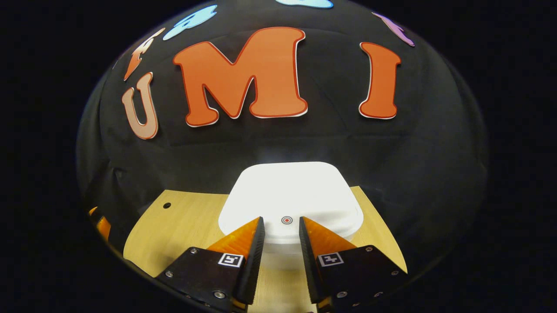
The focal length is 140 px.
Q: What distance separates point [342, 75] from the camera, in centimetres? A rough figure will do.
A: Around 26 cm.
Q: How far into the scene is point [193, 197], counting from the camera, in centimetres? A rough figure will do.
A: Around 57 cm.
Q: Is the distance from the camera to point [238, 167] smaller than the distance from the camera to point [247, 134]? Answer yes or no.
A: No.
